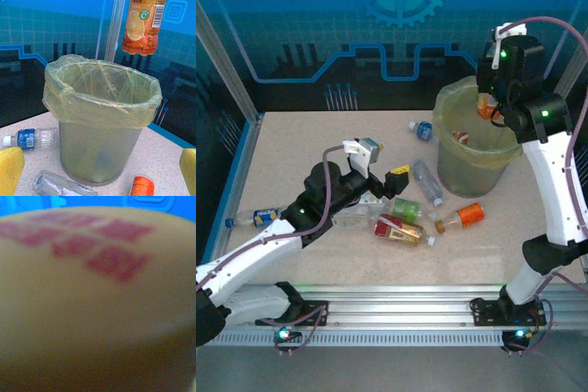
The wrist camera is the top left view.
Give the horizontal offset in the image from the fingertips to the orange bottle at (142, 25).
right 6.4 cm

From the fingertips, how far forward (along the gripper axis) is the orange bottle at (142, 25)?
roughly 21.6 cm

